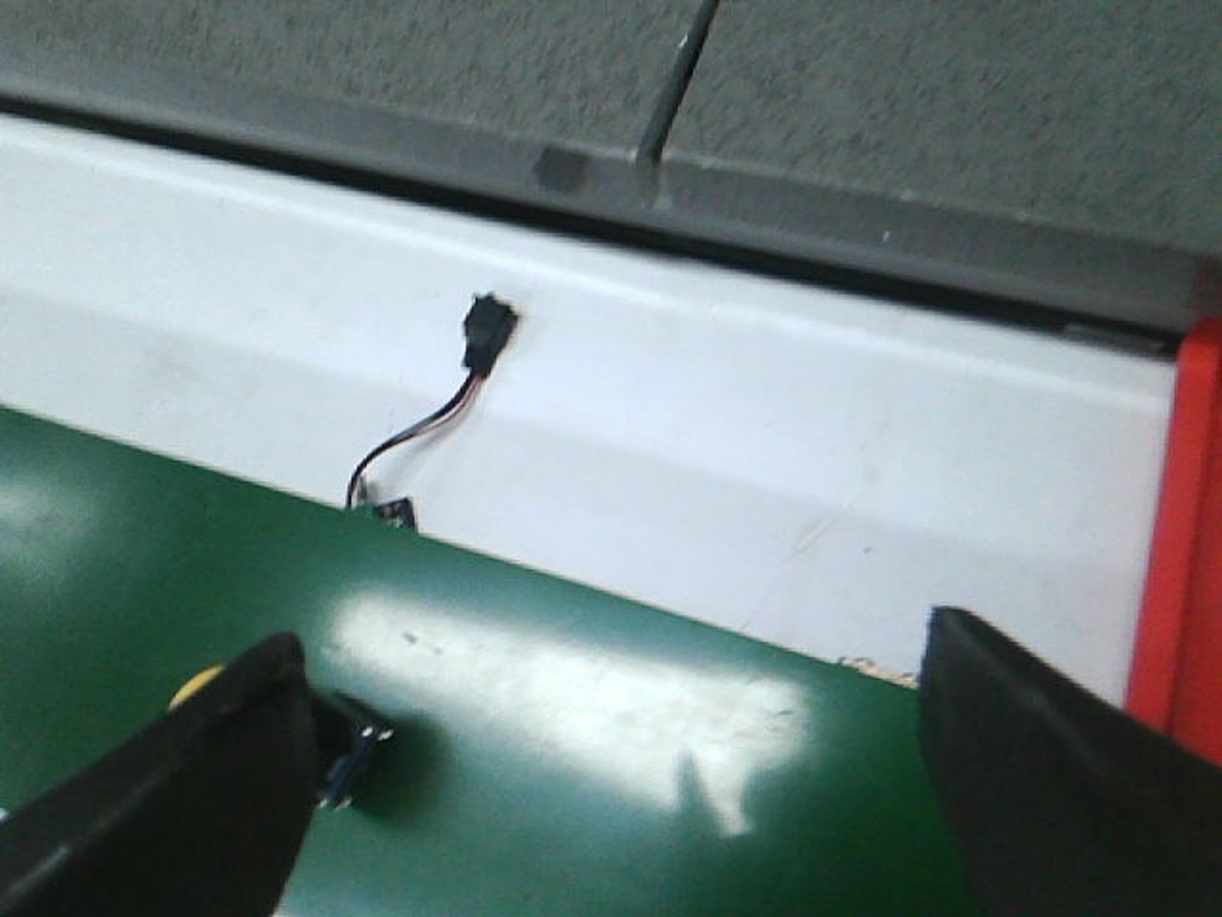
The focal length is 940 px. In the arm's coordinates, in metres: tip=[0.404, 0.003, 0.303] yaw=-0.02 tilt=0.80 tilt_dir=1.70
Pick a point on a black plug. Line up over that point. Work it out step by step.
Black plug: at (489, 323)
Where the gripper would land: (728, 799)
Error right in the image ≈ -0.099 m
Error up in the image ≈ 0.216 m
Image right, in the arm's axes = (cos(yaw), sin(yaw)) = (cos(-0.02), sin(-0.02)) = (1.000, -0.020)
Image up, in the arm's axes = (-sin(yaw), cos(yaw)) = (0.020, 1.000)
Move = error right · image right + error up · image up = -0.099 · (1.000, -0.020) + 0.216 · (0.020, 1.000) = (-0.095, 0.218) m
New position = tip + move = (0.404, 0.003) + (-0.095, 0.218) = (0.309, 0.221) m
Length of the move = √((-0.095)² + 0.218²) = 0.238 m
Lined up to begin with (within 0.02 m)? 0.238 ≥ 0.02, so no
